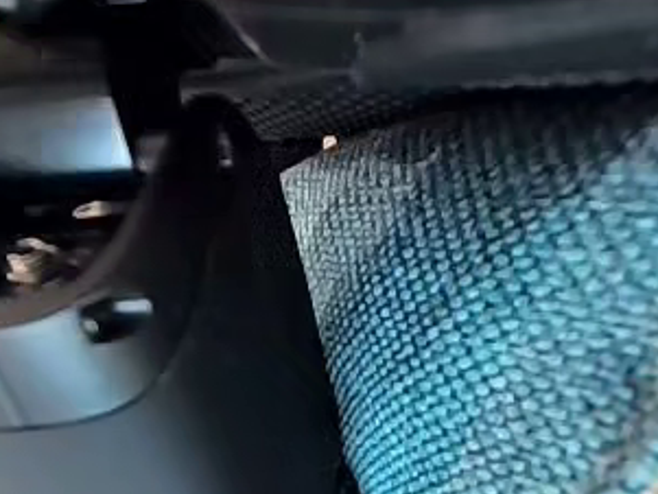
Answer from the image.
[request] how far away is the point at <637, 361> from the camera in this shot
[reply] From the viewpoint of this photo, the point at <637, 361> is 53 mm away.
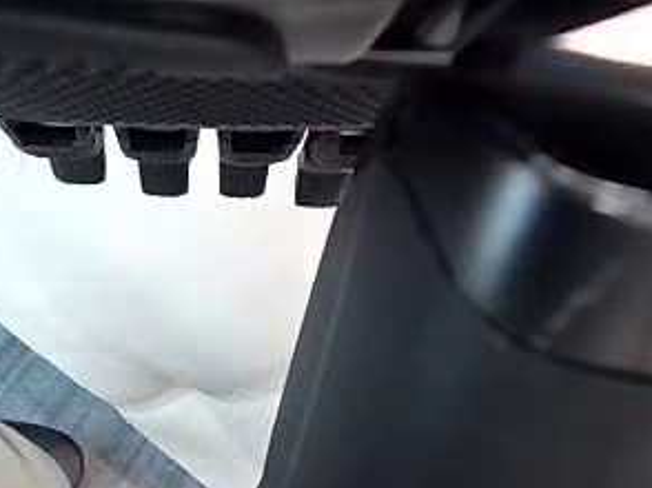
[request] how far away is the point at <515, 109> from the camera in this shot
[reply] From the viewpoint of this photo, the point at <515, 109> is 55 mm away.
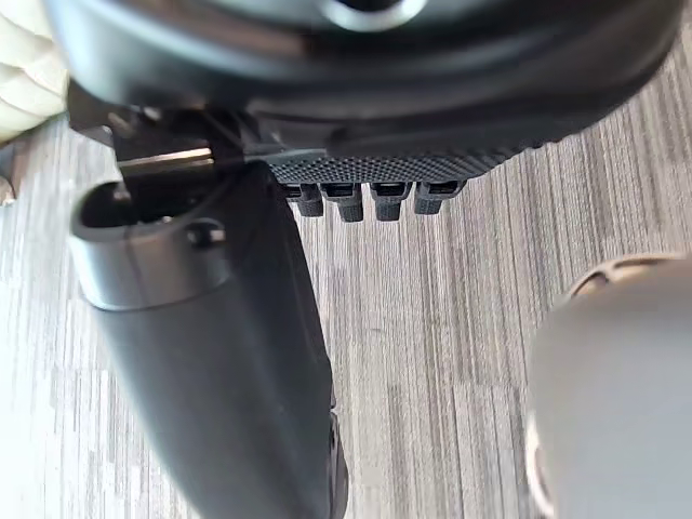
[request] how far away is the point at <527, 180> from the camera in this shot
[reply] From the viewpoint of this photo, the point at <527, 180> is 566 mm away.
